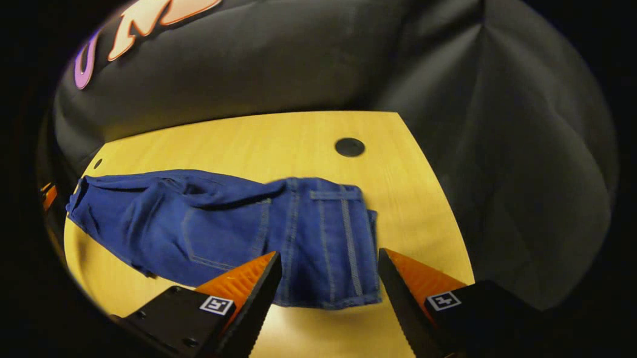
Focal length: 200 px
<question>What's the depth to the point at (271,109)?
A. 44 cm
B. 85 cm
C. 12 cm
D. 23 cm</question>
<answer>A.</answer>
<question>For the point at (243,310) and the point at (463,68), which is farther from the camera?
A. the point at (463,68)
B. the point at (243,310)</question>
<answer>A.</answer>
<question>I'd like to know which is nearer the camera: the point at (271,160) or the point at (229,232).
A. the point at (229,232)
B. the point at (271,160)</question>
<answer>A.</answer>
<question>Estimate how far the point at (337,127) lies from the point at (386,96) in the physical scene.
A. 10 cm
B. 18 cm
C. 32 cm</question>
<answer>B.</answer>
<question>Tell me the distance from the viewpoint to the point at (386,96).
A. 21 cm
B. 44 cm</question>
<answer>B.</answer>
